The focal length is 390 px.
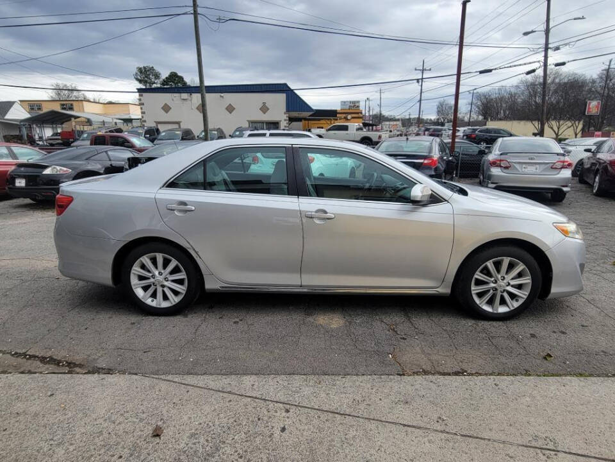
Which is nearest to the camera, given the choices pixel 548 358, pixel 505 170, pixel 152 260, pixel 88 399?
pixel 88 399

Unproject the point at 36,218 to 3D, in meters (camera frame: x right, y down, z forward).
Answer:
(-5.60, -0.26, 8.09)

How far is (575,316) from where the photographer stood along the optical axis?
3713 mm

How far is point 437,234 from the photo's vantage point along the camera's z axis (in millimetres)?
3369

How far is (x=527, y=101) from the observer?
51281 mm

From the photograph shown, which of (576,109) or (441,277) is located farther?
(576,109)

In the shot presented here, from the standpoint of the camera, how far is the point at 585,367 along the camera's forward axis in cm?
289

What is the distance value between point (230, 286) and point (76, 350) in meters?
1.31

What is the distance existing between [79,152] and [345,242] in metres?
8.74

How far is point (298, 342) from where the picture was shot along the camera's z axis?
322 centimetres

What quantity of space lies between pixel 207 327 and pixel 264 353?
2.28 feet

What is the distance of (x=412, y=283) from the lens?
11.6 feet

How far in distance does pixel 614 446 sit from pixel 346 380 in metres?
1.54

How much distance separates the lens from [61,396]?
2.56 m

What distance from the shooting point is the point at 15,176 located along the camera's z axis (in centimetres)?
845

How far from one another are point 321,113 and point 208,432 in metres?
55.4

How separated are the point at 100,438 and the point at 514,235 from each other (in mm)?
3382

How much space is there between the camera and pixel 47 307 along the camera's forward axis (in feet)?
12.8

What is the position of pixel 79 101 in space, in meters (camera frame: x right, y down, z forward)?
(-40.59, -23.05, 69.44)

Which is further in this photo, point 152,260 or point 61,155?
point 61,155

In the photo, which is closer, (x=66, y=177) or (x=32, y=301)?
(x=32, y=301)

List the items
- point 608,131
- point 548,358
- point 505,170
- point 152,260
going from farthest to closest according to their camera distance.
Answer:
point 608,131 → point 505,170 → point 152,260 → point 548,358

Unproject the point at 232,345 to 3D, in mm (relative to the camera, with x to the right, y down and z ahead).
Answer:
(-609, 933, 3188)
